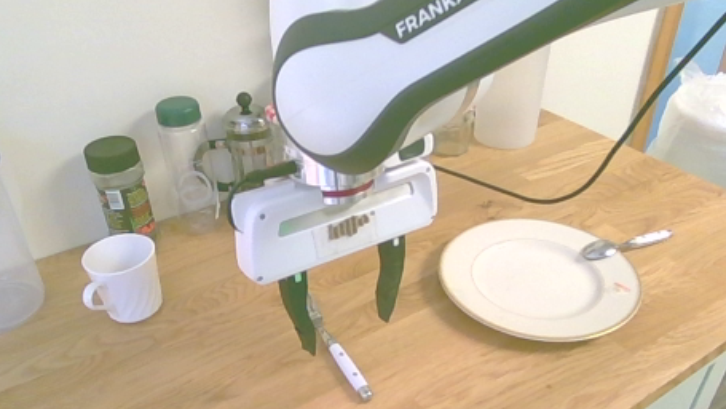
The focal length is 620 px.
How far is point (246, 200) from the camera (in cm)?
51.3
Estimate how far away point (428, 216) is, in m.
0.610
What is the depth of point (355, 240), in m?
0.573
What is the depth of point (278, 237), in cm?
52.7
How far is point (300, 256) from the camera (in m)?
0.547
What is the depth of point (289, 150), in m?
0.521
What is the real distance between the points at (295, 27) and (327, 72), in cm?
4.3
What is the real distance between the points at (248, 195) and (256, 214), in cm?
1.8
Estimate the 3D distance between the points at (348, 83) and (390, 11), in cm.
4.4
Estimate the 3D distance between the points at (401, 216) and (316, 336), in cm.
14.1
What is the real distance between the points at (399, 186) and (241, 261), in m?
0.160
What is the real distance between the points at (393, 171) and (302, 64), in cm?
20.1
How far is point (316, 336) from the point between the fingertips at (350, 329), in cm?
4.8
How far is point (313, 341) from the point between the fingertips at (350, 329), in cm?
5.0
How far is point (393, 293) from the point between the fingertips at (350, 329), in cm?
5.8
